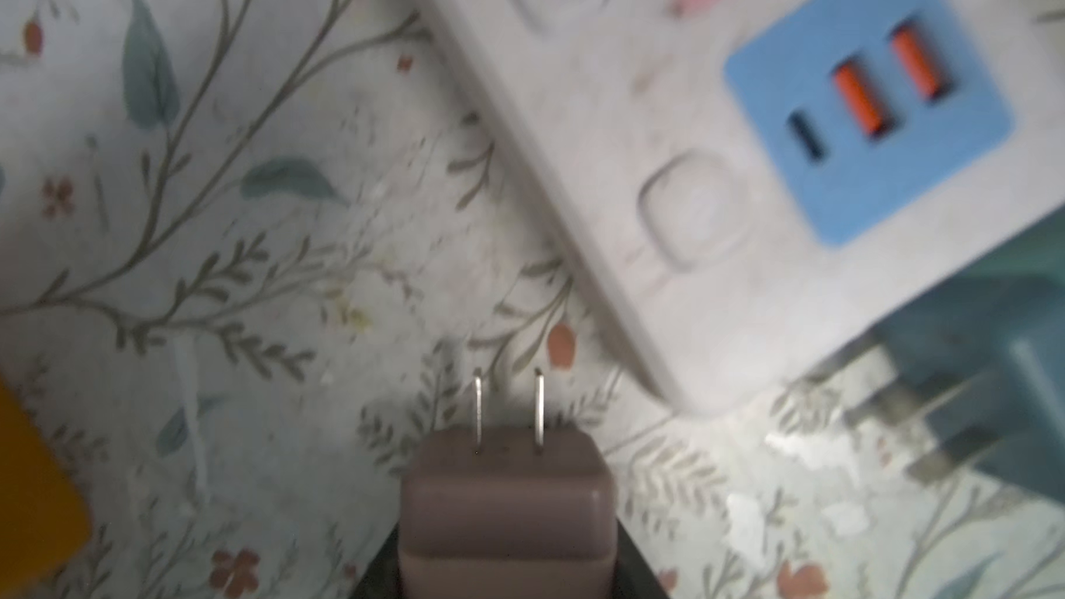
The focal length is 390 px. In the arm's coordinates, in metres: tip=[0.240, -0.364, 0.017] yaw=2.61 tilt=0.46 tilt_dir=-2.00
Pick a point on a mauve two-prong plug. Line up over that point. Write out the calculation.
Mauve two-prong plug: at (505, 493)
Spot straight below the gripper: (502, 538)
Offset right in the picture ≈ 0.001 m
Offset up in the picture ≈ 0.019 m
Picture right, in the arm's axes = (cos(yaw), sin(yaw)) = (cos(2.61), sin(2.61)) = (-0.862, 0.507)
Picture up, in the arm's axes = (-sin(yaw), cos(yaw)) = (-0.507, -0.862)
Move = offset right · picture right + offset up · picture up = 0.001 · (-0.862, 0.507) + 0.019 · (-0.507, -0.862) = (-0.010, -0.016) m
Target = tip + move = (0.240, -0.364) + (-0.010, -0.016) = (0.230, -0.380) m
Distance to move = √((-0.010)² + (-0.016)²) = 0.019 m
Already lined up (within 0.02 m)? 0.019 < 0.02, so yes
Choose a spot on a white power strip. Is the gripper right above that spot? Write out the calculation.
White power strip: at (611, 143)
Spot straight below the gripper: (502, 538)
Offset right in the picture ≈ 0.019 m
Offset up in the picture ≈ 0.078 m
Picture right, in the arm's axes = (cos(yaw), sin(yaw)) = (cos(2.61), sin(2.61)) = (-0.862, 0.507)
Picture up, in the arm's axes = (-sin(yaw), cos(yaw)) = (-0.507, -0.862)
Move = offset right · picture right + offset up · picture up = 0.019 · (-0.862, 0.507) + 0.078 · (-0.507, -0.862) = (-0.056, -0.058) m
Target = tip + move = (0.240, -0.364) + (-0.056, -0.058) = (0.184, -0.422) m
Distance to move = √((-0.056)² + (-0.058)²) = 0.081 m
Lined up (within 0.02 m)? 0.081 ≥ 0.02, so no
